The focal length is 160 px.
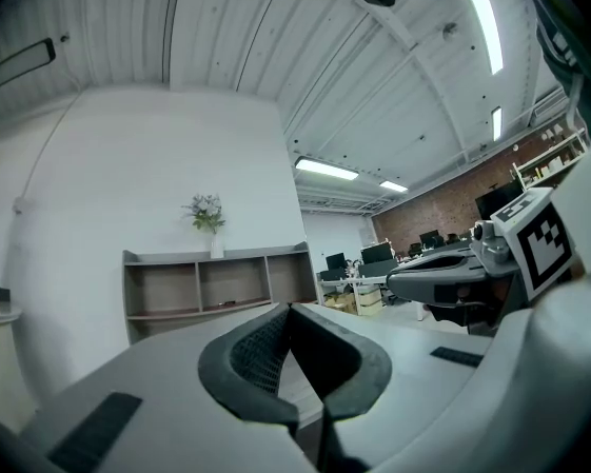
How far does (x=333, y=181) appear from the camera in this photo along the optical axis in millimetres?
3776

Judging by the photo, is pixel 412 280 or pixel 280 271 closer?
pixel 412 280

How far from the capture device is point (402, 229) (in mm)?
5464

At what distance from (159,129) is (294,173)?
260.9cm

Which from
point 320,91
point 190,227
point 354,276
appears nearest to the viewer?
point 190,227

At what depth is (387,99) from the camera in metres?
1.65

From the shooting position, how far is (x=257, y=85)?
50.66 inches

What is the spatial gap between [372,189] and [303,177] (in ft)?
8.48

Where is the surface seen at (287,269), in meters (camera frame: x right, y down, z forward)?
(-0.054, 0.212, 1.016)

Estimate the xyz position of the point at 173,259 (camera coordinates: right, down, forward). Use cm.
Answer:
(-62.9, 12.7, 69.5)

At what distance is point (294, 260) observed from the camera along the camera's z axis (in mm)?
1059

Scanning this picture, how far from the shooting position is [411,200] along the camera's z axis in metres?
5.14

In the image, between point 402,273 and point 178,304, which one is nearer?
point 402,273

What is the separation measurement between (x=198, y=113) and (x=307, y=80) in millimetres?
1259

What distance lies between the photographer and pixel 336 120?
2011 millimetres

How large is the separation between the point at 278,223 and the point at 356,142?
8.302ft

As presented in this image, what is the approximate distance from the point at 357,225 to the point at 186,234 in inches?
239.37

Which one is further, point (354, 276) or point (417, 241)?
point (417, 241)

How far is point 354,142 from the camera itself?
2560 millimetres

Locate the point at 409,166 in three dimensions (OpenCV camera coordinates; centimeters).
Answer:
(315.7, -187.2, 365.3)

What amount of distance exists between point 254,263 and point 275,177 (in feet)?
2.21

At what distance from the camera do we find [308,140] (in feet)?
7.70

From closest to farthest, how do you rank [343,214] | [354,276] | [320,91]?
[320,91] < [354,276] < [343,214]
